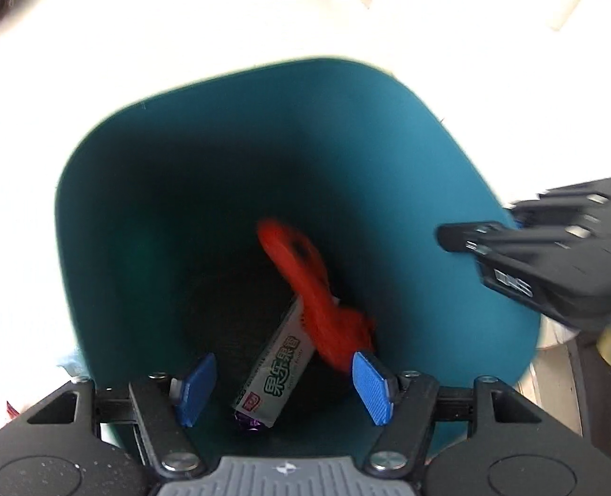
> Straight-line distance, pixel (411,78) to pixel (401,434)? Give it in centimeters. Leave out the unit.
67.8
> Work out how far pixel (194,67) is from the camera's viewpoint. Give it in centimeters. Leave out the unit.
56.3
> Measure how much further back pixel (489,151) is relative to pixel (552,346). Give it in centimeters. Leave out the unit.
6.9
> What's the distance between pixel (381,161) and pixel (489,151)? Give it in centimeters. Leave out the unit.
32.4
> the depth at pixel (411,78)? Give it in centimeters. Leave out the unit.
60.2
